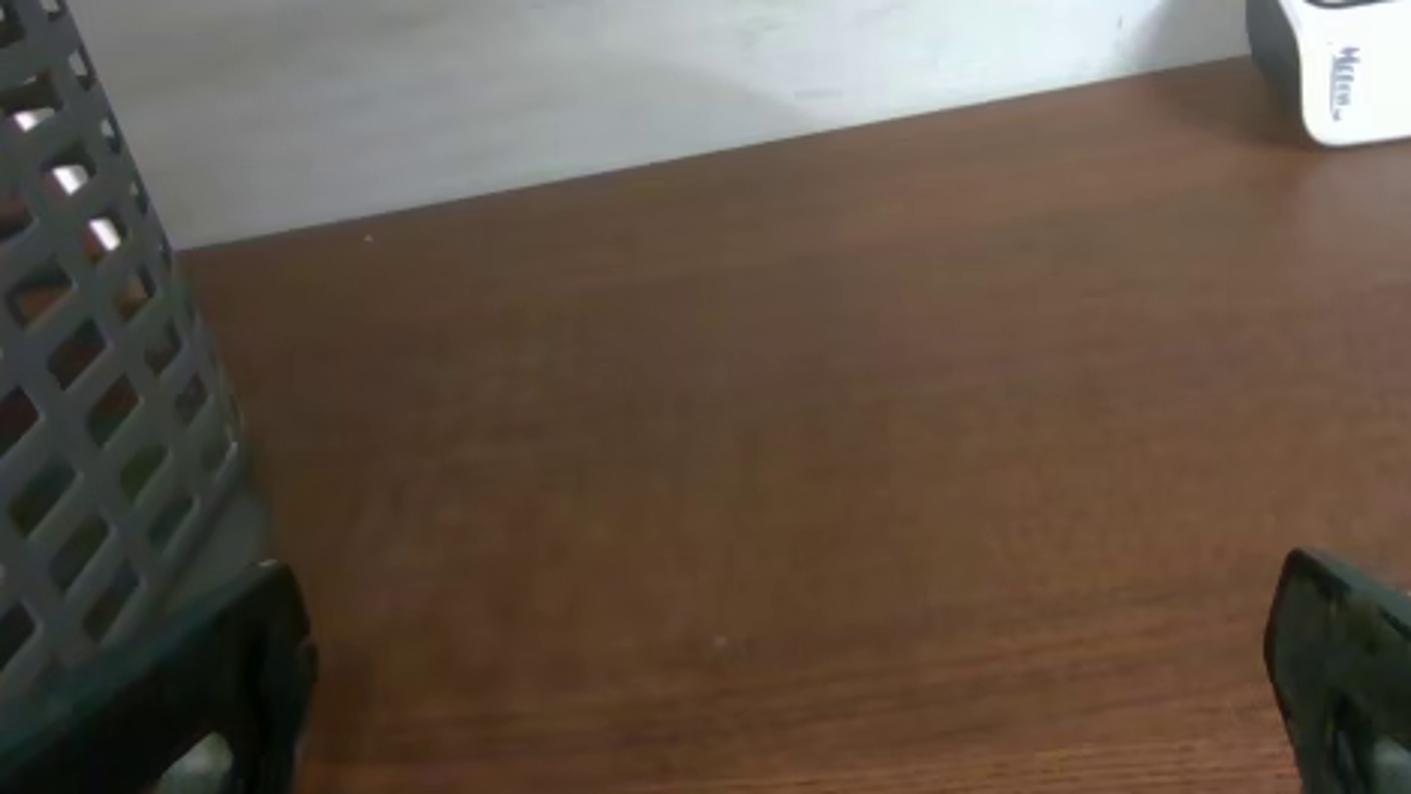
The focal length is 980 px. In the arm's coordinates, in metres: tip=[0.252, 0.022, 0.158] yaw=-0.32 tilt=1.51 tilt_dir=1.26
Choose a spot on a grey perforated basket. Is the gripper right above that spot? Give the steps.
Grey perforated basket: at (34, 422)
Spot straight below the gripper: below the image
Error right in the image ≈ -0.241 m
Error up in the image ≈ 0.158 m
Image right, in the arm's axes = (cos(yaw), sin(yaw)) = (cos(-0.32), sin(-0.32)) = (0.949, -0.315)
Image up, in the arm's axes = (-sin(yaw), cos(yaw)) = (0.315, 0.949)
Move = error right * image right + error up * image up = -0.241 * (0.949, -0.315) + 0.158 * (0.315, 0.949) = (-0.179, 0.226) m
Goal = tip + move = (0.252, 0.022) + (-0.179, 0.226) = (0.073, 0.248) m
Distance to move = sqrt((-0.179)^2 + 0.226^2) = 0.288 m
Lined up (within 0.02 m)? 0.288 >= 0.02, so no
